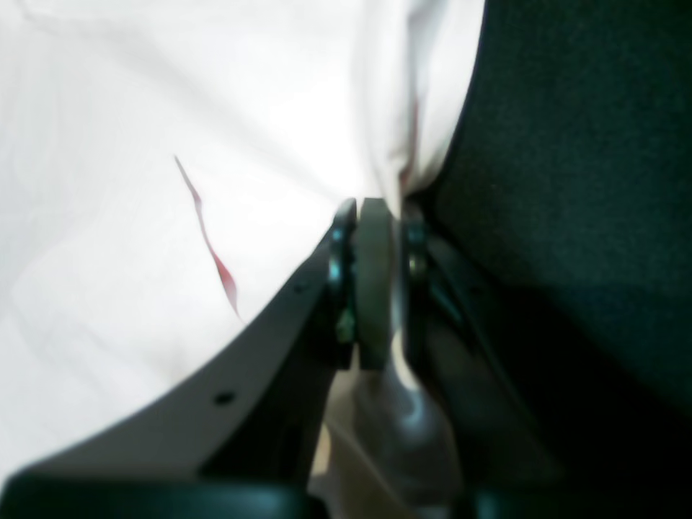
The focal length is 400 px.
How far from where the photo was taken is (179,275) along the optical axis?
15.7 centimetres

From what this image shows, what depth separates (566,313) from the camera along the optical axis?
0.099 meters

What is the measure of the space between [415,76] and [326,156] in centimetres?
3.4

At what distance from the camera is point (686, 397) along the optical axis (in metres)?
0.088

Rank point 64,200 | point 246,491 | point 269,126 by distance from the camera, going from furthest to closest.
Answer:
point 64,200
point 269,126
point 246,491

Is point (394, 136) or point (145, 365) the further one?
point (145, 365)

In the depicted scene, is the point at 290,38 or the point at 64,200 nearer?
the point at 290,38

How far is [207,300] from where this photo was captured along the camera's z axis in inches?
5.93

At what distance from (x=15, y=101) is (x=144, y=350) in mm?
134

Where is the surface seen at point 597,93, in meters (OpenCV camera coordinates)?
(0.064, -0.042, 0.094)

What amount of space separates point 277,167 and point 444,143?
5.4 cm

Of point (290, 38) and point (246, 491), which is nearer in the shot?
point (246, 491)

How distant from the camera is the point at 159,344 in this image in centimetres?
16.3

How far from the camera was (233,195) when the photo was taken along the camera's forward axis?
0.449 ft

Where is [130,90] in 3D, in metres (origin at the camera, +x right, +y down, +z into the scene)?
(-0.084, -0.067, 0.165)

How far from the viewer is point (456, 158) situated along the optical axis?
10.5 centimetres

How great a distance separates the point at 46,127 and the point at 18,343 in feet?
0.331

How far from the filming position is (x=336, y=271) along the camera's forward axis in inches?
3.56

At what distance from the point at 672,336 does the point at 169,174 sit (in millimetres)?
171

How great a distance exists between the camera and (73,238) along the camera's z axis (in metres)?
0.182

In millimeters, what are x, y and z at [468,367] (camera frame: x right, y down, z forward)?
(23, 21, 73)

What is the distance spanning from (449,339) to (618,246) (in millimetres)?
52

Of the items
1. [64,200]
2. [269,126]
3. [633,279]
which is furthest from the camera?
[64,200]
